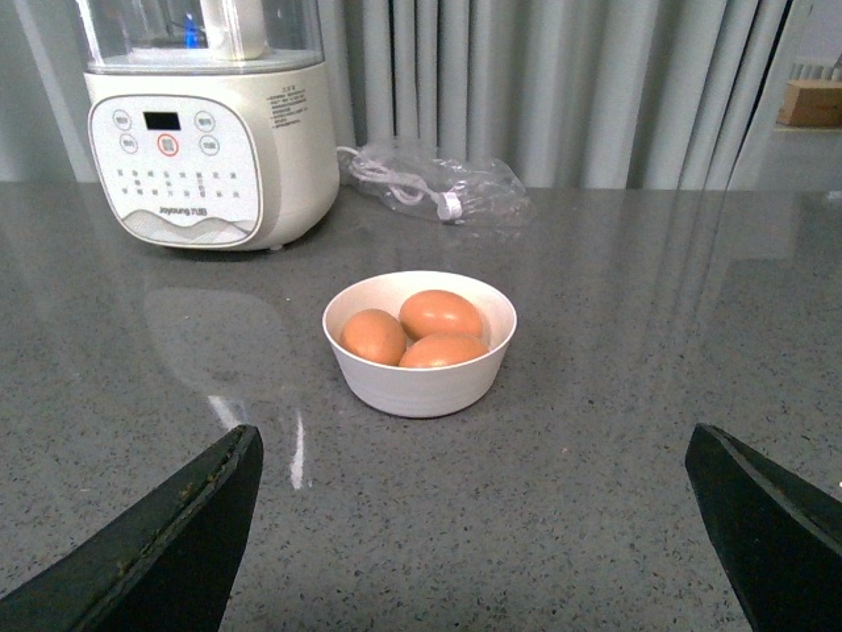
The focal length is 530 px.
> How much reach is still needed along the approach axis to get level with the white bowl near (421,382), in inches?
Estimated 6.0 inches.
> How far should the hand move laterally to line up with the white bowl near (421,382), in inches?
I'd say 0.3 inches to the left.
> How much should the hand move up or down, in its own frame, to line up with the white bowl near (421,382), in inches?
Move 3.9 inches down.
